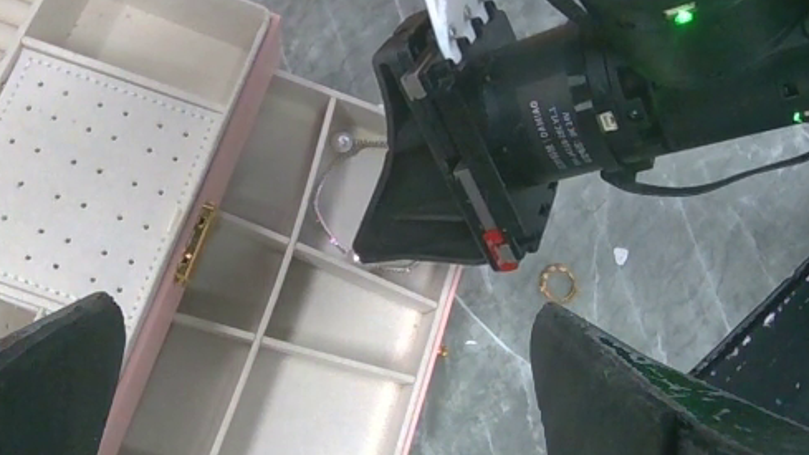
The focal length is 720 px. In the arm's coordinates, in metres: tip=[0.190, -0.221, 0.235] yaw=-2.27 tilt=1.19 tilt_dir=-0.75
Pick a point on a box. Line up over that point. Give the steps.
Box: at (22, 139)
Where the gripper would land: (283, 392)
Error right in the image ≈ -0.119 m
Error up in the image ≈ 0.098 m
Image right, in the arm's axes = (cos(yaw), sin(yaw)) = (cos(-2.27), sin(-2.27)) = (-0.644, -0.765)
Image up, in the arm's axes = (-sin(yaw), cos(yaw)) = (0.765, -0.644)
Move = error right × image right + error up × image up = -0.119 × (-0.644, -0.765) + 0.098 × (0.765, -0.644) = (0.152, 0.028) m
Goal = tip + move = (0.190, -0.221) + (0.152, 0.028) = (0.342, -0.193) m
Length of the move = √(0.152² + 0.028²) = 0.155 m
Lined up to begin with (within 0.02 m)? 0.155 ≥ 0.02, so no
